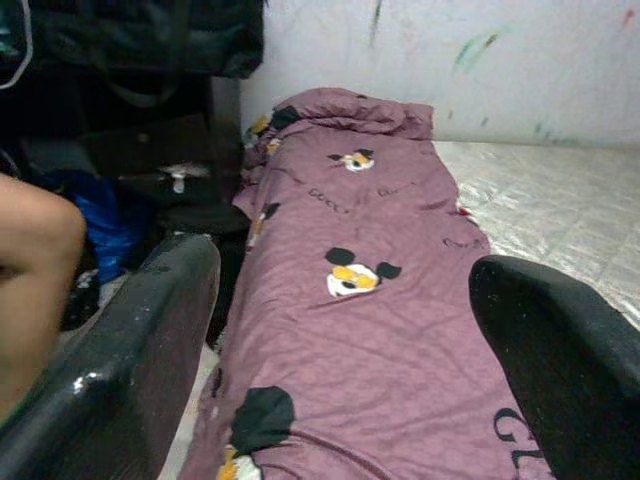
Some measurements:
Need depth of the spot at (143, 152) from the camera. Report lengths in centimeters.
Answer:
96.3 cm
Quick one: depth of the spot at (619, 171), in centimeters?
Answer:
122.9 cm
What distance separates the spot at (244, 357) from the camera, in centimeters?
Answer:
57.8 cm
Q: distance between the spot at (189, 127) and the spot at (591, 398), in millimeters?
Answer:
986 mm
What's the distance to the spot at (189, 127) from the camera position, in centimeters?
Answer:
94.1 cm
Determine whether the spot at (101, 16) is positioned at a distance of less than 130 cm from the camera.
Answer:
Yes
